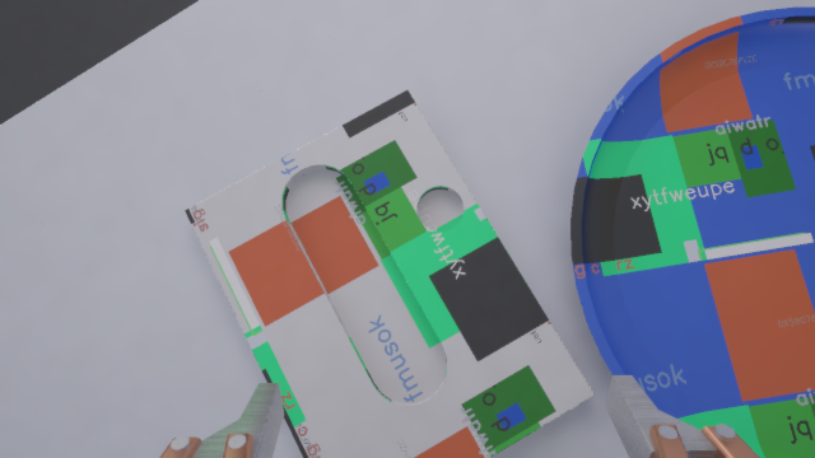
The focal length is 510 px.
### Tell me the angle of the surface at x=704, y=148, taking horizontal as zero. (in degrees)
0 deg.

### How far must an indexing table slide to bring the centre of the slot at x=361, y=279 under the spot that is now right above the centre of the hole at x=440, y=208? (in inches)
2 inches.

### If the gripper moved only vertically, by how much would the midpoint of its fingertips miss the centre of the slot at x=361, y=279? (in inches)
2 inches.

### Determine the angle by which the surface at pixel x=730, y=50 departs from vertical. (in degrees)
62 deg.

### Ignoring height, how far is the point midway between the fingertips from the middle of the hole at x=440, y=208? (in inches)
3 inches.

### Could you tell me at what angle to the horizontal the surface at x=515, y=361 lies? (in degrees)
0 deg.

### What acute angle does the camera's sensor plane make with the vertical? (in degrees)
78 deg.

